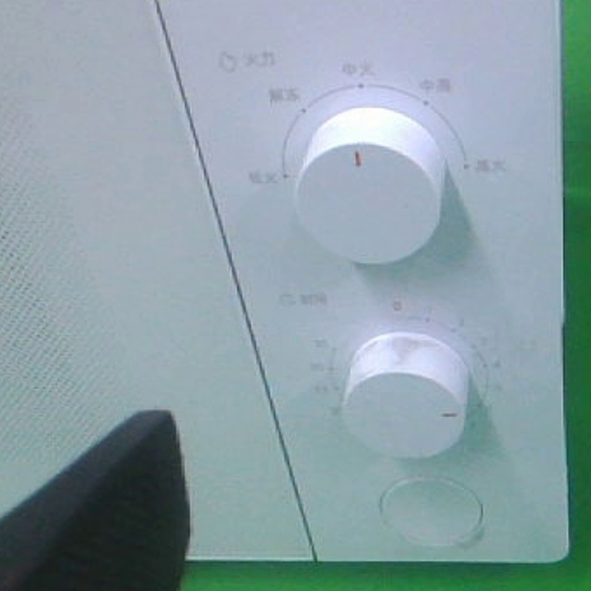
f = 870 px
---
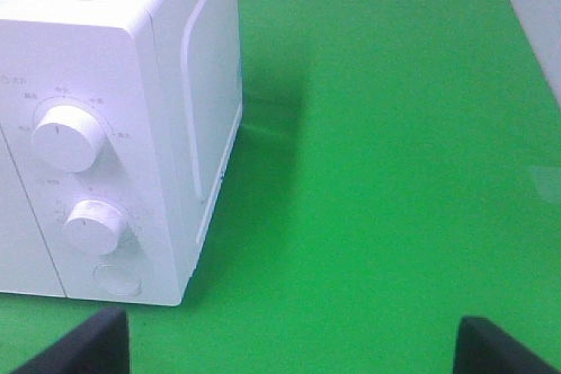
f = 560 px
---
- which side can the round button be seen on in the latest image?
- Left
